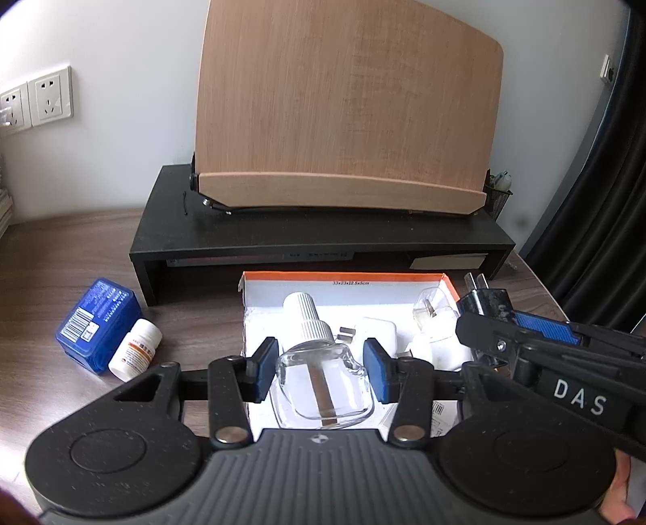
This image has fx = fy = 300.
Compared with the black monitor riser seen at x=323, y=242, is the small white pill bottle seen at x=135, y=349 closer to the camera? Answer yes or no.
Yes
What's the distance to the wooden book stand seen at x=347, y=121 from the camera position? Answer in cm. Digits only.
29.7
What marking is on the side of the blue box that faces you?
A barcode on a white patch
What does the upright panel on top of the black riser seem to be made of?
Light brown wood
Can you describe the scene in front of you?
A wooden desk holds a black riser with a wooden book stand on it, and a white box with an orange rim sits in front. The box contains a clear bottle with a white cap and some white plug-like items, while a blue box and a small white bottle lie to the left. Your black gripper with blue pads fills the bottom of the view, and a dark curtain hangs on the right.
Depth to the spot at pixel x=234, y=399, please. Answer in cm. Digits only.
7.6
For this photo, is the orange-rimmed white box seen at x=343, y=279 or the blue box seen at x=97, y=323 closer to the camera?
blue box
